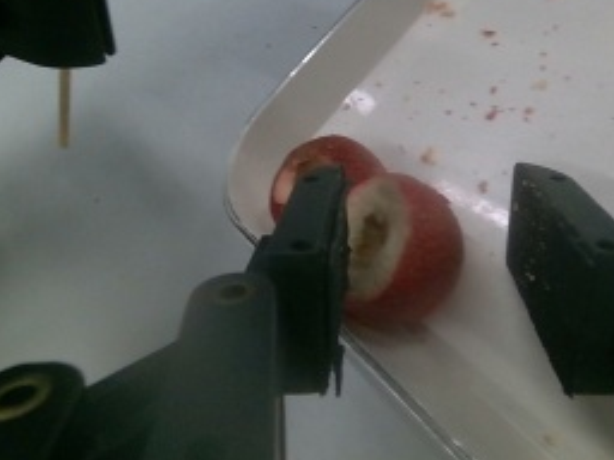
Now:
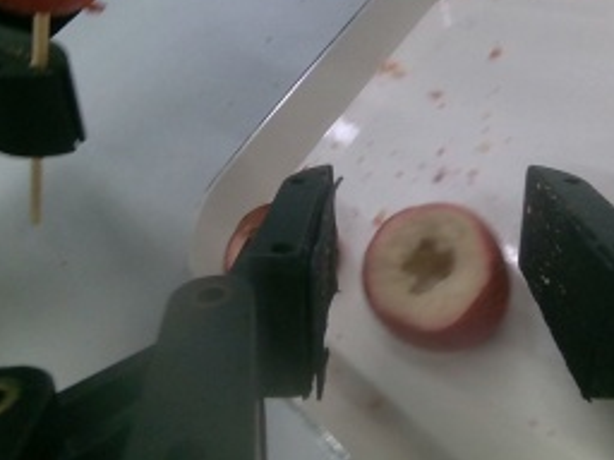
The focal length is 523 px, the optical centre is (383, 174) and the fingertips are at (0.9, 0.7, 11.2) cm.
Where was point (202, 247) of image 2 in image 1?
[242, 185]
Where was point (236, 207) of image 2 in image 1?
[277, 148]
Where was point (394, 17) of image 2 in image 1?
out of view
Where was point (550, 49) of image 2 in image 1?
out of view
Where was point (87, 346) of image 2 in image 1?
[120, 289]
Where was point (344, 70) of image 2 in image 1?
[390, 9]
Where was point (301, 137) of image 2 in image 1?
[341, 78]
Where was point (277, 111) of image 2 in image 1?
[313, 54]
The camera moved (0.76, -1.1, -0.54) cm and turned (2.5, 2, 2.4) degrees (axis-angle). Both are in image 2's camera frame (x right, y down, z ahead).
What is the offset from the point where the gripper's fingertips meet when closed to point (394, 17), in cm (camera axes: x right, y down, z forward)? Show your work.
Match in image 1: out of view, so can't triangulate
Estimated depth ~ 18.2 cm
Right of the camera = (x - centre x) * depth / focal length = (394 - 383) * 18.2 / 523 = 0.4 cm
Down from the camera = (y - centre y) * depth / focal length = (17 - 174) * 18.2 / 523 = -5.5 cm
Offset = (right, down, depth) - fingertips = (0.4, -5.5, 18.2) - (0.9, 0.7, 11.2) = (-0.5, -6.2, 7.0) cm
Between the fingers? no
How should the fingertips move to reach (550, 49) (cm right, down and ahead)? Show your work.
Match in image 1: out of view, so can't triangulate
Estimated depth ~ 15.0 cm
Right of the camera = (x - centre x) * depth / focal length = (550 - 383) * 15.0 / 523 = 4.8 cm
Down from the camera = (y - centre y) * depth / focal length = (49 - 174) * 15.0 / 523 = -3.6 cm
Offset = (right, down, depth) - fingertips = (4.8, -3.6, 15.0) - (0.9, 0.7, 11.2) = (3.9, -4.3, 3.8) cm
Between the fingers? no
